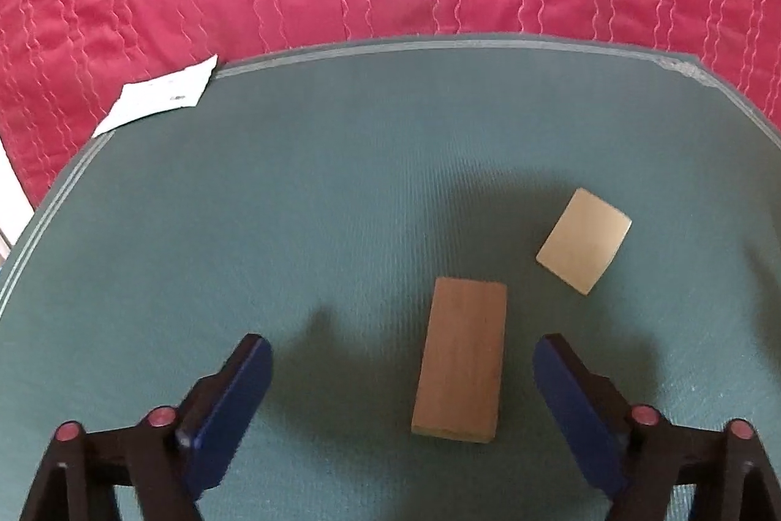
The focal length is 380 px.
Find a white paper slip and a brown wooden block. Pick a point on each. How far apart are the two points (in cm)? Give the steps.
White paper slip: at (181, 89), depth ≈ 33.7 cm
Brown wooden block: at (456, 404), depth ≈ 11.2 cm
Gap across the image ≈ 33.6 cm
Depth gap = 33.7 − 11.2 = 22.5 cm
Total distance = √(gap across the image² + depth gap²) = √(33.6² + 22.5²) = 40.4 cm
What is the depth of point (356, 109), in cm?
27.3
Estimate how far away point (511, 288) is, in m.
0.157
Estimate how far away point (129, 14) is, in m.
0.320
